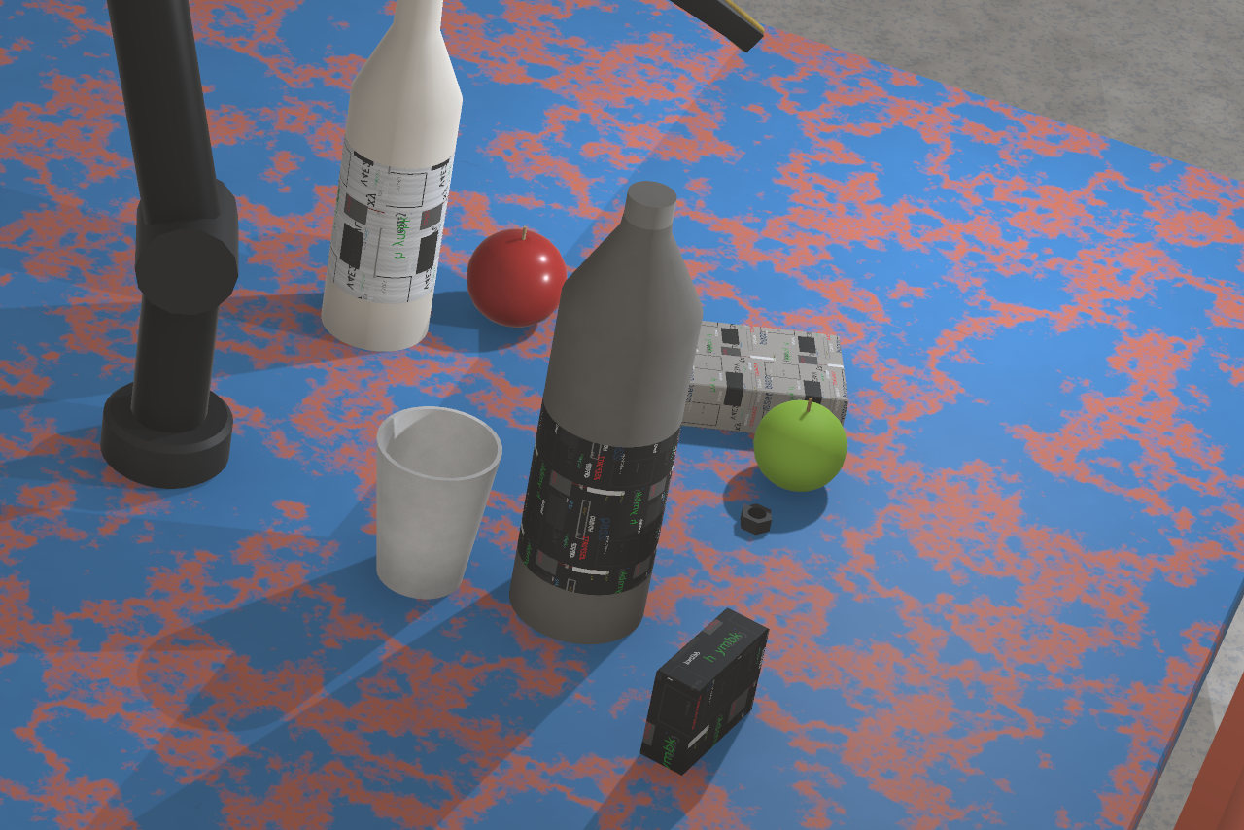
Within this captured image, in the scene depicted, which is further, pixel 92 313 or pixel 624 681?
pixel 92 313

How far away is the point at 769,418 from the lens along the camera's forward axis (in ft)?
8.67

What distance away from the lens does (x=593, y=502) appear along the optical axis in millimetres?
2424

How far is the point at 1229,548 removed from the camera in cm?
268.5

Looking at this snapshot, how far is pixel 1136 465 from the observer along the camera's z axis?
275.2cm

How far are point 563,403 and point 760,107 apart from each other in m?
0.74

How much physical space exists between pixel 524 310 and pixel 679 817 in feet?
1.65

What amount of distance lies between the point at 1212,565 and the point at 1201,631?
79mm

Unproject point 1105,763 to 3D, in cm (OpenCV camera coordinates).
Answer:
(30.5, 22.0, 247.0)

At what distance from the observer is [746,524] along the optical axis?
8.569 feet

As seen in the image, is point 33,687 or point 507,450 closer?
point 33,687

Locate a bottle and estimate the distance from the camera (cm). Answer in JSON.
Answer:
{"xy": [608, 430], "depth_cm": 239.3}

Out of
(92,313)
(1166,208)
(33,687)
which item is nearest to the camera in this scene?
(33,687)

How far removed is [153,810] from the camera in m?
2.29

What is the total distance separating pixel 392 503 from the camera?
2.46 metres

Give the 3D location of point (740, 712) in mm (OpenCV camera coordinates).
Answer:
(74, 186, 2440)

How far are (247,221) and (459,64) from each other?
0.30m

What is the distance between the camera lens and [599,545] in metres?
2.44

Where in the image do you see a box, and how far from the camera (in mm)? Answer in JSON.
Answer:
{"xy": [704, 691], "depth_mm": 2363}
